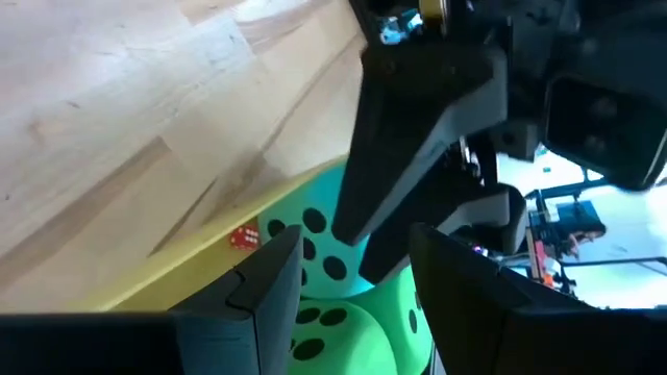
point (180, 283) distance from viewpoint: 19.1 centimeters
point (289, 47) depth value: 34.0 centimeters
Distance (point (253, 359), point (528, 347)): 4.6 centimeters
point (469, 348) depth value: 7.2 centimeters
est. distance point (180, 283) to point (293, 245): 13.1 centimeters
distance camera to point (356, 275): 20.8 centimeters
